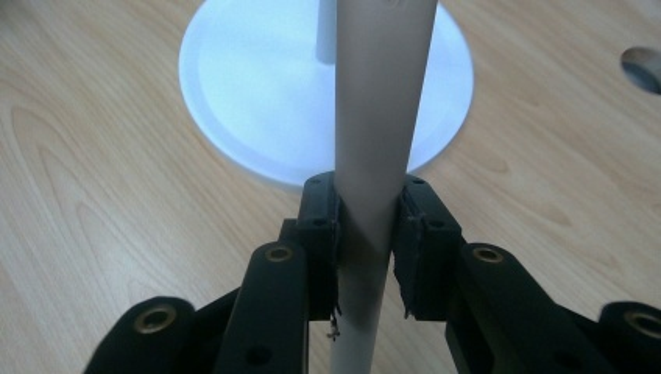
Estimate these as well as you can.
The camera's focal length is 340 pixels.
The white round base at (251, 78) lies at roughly 23.3 centimetres from the camera.
